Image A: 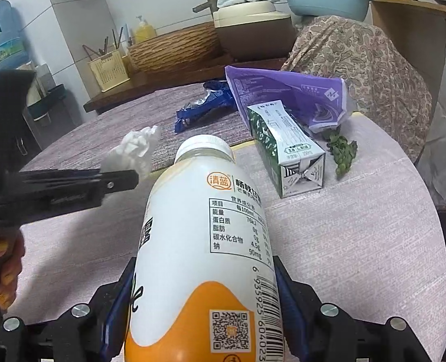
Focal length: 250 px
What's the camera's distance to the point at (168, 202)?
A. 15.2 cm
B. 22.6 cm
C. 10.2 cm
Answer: C
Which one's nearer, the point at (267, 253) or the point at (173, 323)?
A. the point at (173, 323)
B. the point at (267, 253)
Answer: A
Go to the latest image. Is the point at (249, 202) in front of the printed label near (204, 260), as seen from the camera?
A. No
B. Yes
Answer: A
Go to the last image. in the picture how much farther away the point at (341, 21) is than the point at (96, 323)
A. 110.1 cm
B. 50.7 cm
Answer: B
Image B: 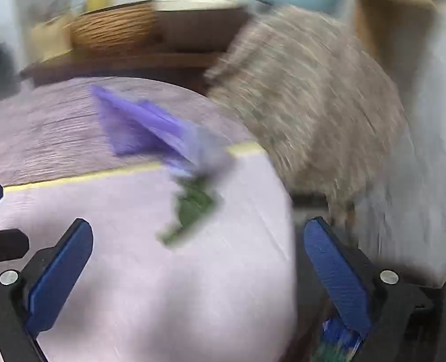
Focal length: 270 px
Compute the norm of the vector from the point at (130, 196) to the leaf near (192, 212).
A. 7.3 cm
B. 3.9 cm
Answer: A
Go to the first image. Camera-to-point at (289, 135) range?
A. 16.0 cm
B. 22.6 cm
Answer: B
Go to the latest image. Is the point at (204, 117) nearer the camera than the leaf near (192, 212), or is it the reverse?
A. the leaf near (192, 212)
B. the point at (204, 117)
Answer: A
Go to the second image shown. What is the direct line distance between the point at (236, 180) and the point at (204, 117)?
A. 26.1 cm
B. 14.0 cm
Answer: B
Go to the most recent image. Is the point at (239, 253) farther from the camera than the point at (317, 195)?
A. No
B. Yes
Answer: A
